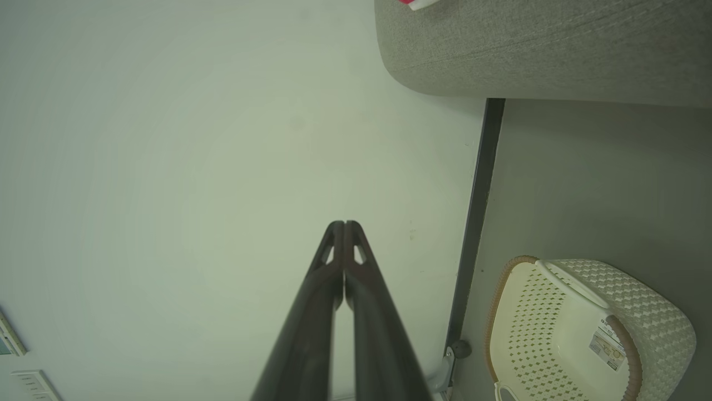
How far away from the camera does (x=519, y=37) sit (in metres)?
0.174

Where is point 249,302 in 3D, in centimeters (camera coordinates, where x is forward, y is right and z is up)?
(75.0, -29.2, -21.8)

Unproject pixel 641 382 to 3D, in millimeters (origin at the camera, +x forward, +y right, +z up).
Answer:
(277, 308, -173)

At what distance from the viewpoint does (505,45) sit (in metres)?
0.190

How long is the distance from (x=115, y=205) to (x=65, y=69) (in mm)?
262

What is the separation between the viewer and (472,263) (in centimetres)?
81.9

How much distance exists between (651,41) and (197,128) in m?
0.627

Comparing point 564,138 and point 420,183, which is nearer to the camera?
point 564,138

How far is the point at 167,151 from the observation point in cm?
54.7

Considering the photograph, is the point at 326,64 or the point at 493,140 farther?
the point at 493,140

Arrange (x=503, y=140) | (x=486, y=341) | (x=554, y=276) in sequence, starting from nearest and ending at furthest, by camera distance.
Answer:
(x=554, y=276), (x=486, y=341), (x=503, y=140)

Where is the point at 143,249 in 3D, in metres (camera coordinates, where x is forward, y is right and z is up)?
(0.623, -0.491, -0.063)

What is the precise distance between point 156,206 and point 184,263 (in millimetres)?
153

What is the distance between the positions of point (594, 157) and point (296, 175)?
55.8cm

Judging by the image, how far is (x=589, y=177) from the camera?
45.5 cm

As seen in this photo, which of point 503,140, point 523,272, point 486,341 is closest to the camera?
point 523,272

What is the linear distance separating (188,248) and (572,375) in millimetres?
860

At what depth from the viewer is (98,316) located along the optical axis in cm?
67.5

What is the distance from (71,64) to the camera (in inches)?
17.71

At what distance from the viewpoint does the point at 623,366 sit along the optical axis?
1.375 feet

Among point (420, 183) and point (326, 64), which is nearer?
point (326, 64)

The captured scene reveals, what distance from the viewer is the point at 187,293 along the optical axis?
2.291 ft

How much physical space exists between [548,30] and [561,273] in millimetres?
346
